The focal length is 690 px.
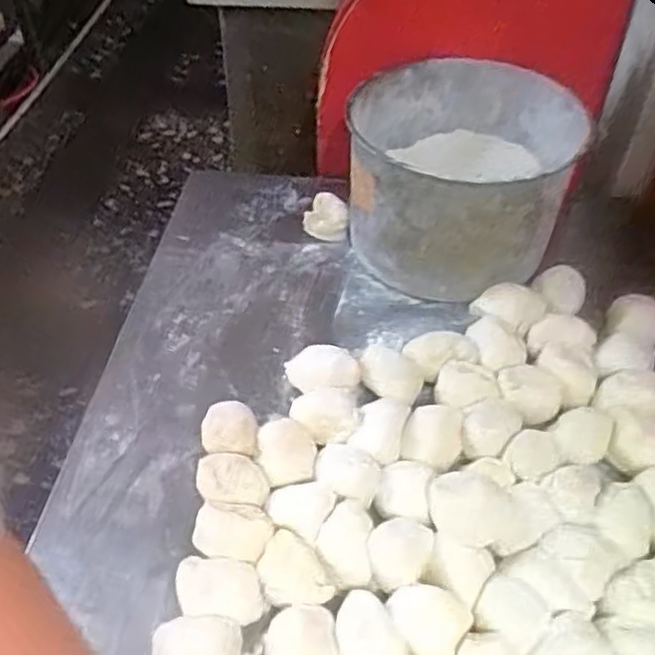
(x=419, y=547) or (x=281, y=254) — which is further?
(x=281, y=254)

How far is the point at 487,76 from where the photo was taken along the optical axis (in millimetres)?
684

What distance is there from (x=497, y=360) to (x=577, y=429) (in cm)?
8.8

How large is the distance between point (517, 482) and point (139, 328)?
14.46 inches

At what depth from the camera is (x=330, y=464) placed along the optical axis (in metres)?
0.512

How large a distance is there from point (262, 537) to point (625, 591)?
23.7 centimetres

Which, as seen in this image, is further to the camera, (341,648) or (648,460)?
(648,460)

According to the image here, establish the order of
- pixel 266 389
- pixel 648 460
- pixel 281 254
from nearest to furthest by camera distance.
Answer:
pixel 648 460 → pixel 266 389 → pixel 281 254

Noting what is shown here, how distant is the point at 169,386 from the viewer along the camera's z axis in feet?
1.951

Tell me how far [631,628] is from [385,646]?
153 millimetres

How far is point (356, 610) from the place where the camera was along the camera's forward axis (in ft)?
1.422

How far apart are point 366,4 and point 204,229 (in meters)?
0.273

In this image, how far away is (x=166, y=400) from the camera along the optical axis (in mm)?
584

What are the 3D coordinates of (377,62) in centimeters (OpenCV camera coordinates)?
(5.7, -30.4, 81.1)

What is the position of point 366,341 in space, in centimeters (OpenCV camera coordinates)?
(3.5, 1.3, 61.9)

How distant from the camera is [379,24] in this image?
724 mm

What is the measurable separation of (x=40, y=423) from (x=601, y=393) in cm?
133.8

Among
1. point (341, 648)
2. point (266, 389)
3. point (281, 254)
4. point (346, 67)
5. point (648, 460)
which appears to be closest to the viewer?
point (341, 648)

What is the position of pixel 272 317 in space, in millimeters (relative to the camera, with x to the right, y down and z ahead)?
(-52, -9, 647)

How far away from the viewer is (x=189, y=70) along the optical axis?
2.239 meters

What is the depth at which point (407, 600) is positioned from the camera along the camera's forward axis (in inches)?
17.24

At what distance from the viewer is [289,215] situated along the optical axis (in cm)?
75.0

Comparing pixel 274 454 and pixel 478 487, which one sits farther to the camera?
pixel 274 454
